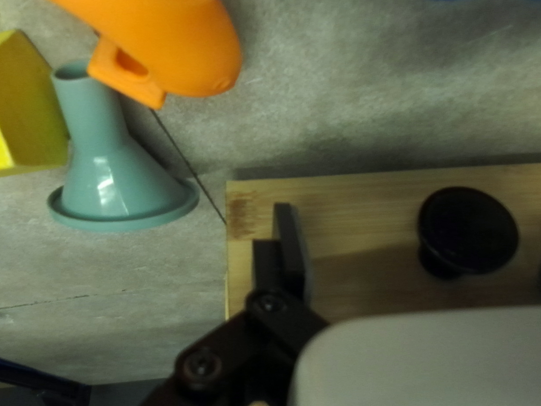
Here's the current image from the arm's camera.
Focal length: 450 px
depth check: the pale wooden drawer vs the teal funnel, which is farther
Options: the pale wooden drawer | the teal funnel
the pale wooden drawer
How far is the round black knob from where the picture was taken?
Options: 0.15 meters | 0.02 meters | 0.07 meters | 0.03 meters
0.15 meters
How far apart, point to point, are the teal funnel @ (106, 166) and the pale wooden drawer @ (353, 198)?
Options: 0.23 meters | 0.15 meters | 0.09 meters | 0.36 meters
0.09 meters
I'm about to grab the round black knob. How wide is it?
Options: 0.06 meters | 0.03 meters | 0.10 meters
0.03 meters
